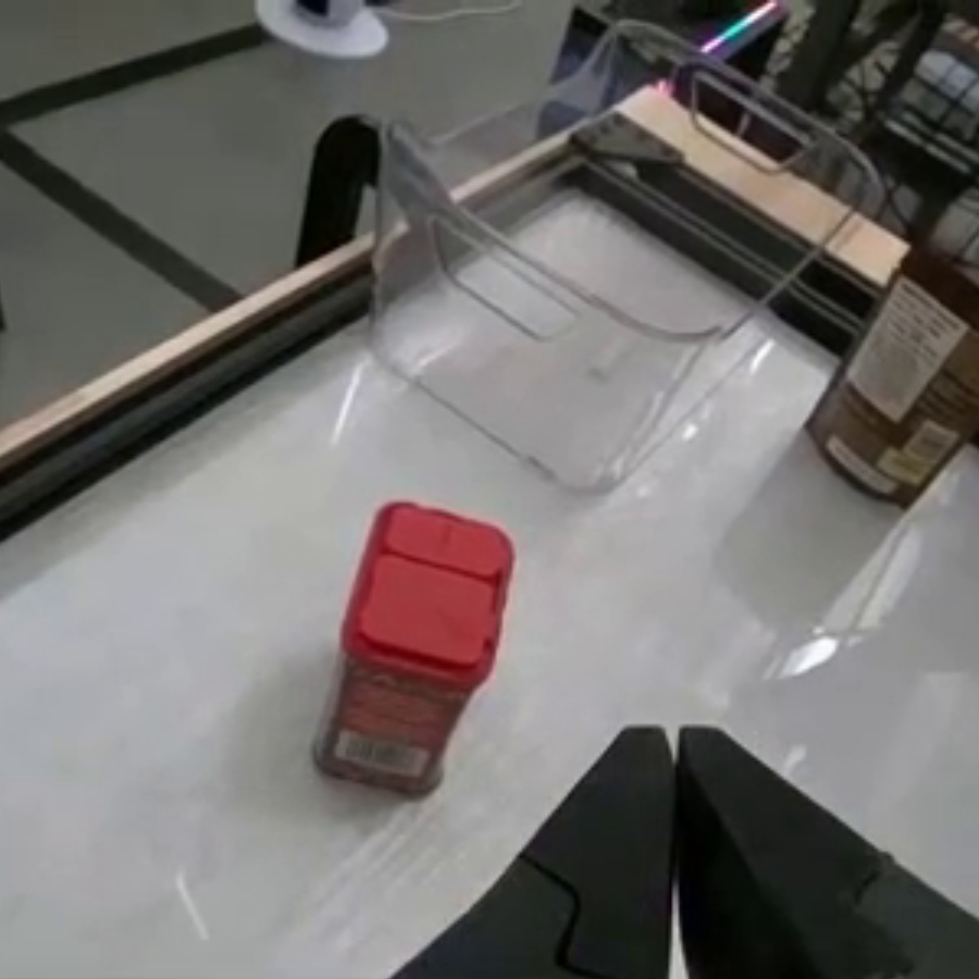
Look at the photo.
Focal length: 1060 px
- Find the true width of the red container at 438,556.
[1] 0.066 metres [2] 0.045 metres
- 2
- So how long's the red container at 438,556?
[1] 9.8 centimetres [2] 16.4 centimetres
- 1
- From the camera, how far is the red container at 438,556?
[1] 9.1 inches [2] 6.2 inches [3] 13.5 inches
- 3
